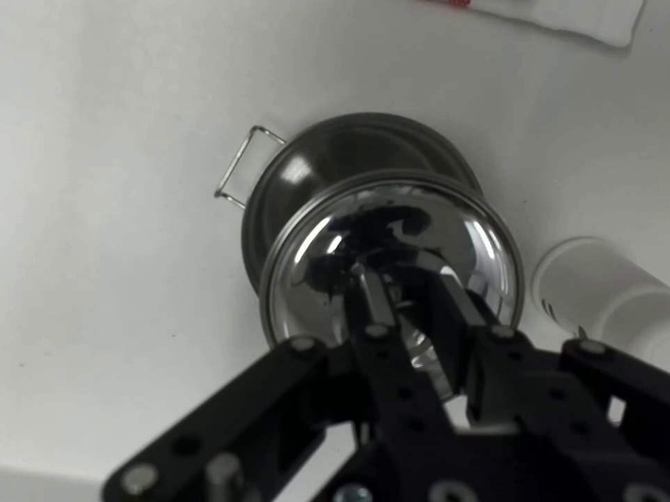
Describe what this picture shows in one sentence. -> A black robotic gripper is holding a shiny metal lid over a small metal pot on a white surface, with a white cup off to the right.
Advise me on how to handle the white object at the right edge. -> Grip it gently around its side so that it doesn't get crushed or tipped over.
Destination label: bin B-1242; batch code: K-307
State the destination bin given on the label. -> The destination bin is B-1242.
So how far is the point at (x=643, y=301) from the small white cup located at (x=615, y=300) in centimetres? Format: JSON -> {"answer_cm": 0.9}
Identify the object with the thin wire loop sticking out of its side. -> It is a small metal pot with a wire handle.
